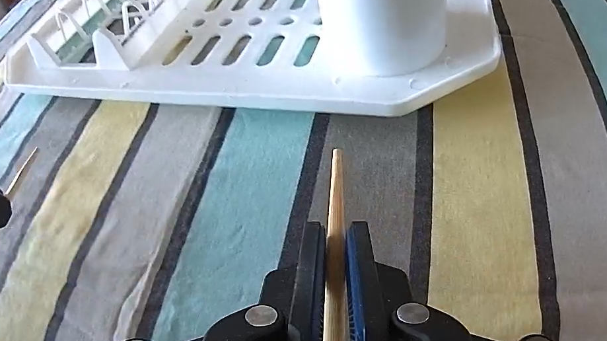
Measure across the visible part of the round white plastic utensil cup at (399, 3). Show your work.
Real size ≈ 6.2 cm
Edge pixels: (319, 9), (445, 1)
Apparent size = √((445 − 319)² + (9 − 1)²) = 126 px
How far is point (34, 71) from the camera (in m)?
0.26
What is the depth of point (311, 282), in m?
0.09
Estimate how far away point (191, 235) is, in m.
0.17
